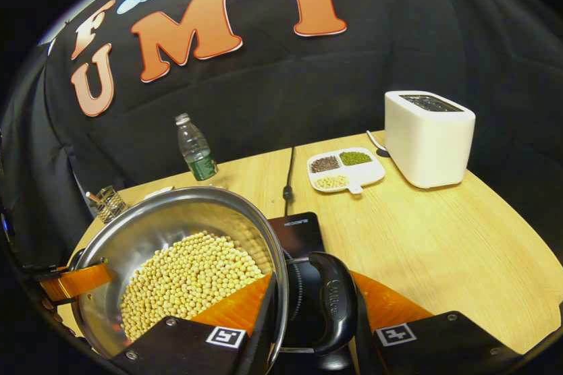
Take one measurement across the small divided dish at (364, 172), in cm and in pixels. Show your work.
Real size ≈ 15.6 cm
Opposite edges: (309, 178), (381, 165)
Size in pixels = sqrt((381 - 309)^2 + (178 - 165)^2) = 73 px
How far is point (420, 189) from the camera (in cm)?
36.4
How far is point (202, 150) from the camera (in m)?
0.435
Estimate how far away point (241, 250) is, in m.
0.209
